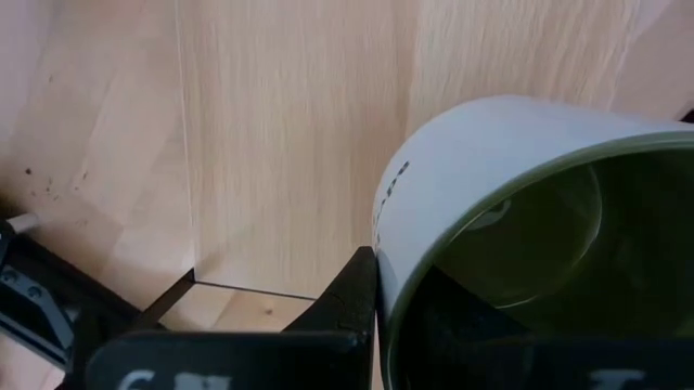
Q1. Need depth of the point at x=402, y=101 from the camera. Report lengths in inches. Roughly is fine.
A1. about 7 in

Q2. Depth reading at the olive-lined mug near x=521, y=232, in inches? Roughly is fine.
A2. about 5 in

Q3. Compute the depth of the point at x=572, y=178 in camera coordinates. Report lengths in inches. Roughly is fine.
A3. about 5 in

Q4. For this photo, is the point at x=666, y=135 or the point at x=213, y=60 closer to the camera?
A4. the point at x=666, y=135

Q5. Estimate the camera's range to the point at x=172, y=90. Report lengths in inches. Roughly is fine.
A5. about 9 in

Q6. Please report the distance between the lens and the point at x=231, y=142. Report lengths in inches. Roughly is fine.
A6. about 7 in

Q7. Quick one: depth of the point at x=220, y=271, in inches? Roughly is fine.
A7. about 8 in

